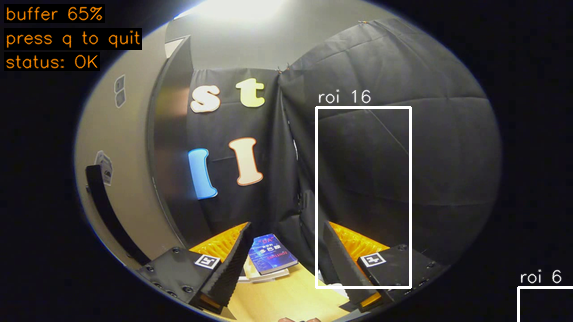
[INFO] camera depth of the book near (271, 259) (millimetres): 476
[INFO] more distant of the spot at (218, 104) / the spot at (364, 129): spot at (218, 104)
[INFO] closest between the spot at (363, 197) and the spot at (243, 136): spot at (363, 197)
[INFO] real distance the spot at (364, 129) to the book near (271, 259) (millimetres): 695
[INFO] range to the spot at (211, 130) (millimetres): 722
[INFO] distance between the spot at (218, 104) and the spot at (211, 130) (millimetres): 201
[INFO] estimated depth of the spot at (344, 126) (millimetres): 545
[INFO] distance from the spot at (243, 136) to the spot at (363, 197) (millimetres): 747
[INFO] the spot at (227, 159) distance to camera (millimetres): 774
